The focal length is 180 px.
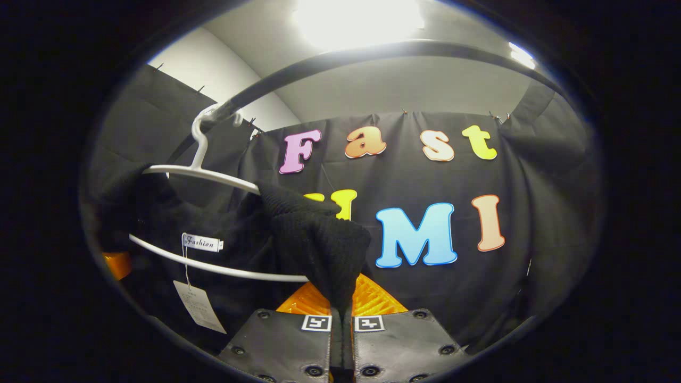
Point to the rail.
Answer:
(341, 61)

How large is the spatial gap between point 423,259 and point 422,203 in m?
0.268

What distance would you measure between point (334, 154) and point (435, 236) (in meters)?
0.689

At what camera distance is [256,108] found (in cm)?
180.7

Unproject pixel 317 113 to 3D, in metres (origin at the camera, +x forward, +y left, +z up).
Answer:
(2.458, 0.392, 1.525)

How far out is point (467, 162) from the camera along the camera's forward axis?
658mm

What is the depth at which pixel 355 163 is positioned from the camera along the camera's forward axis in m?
0.849

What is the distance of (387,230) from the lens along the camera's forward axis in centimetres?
67.3

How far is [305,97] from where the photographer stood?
2115mm

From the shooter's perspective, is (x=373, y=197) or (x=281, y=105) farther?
(x=281, y=105)

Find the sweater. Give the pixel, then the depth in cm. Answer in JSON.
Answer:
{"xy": [314, 234], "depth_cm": 11.6}

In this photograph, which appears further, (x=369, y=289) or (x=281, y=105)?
(x=281, y=105)

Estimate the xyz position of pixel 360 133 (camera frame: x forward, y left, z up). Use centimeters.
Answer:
(91.6, -10.6, 40.7)

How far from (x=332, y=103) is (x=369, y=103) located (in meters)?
0.559

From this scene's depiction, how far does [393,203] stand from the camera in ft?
2.324

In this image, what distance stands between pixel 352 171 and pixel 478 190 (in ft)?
2.066

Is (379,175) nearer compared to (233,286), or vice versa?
(233,286)

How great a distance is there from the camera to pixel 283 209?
0.128 metres

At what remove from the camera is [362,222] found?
72.1 cm
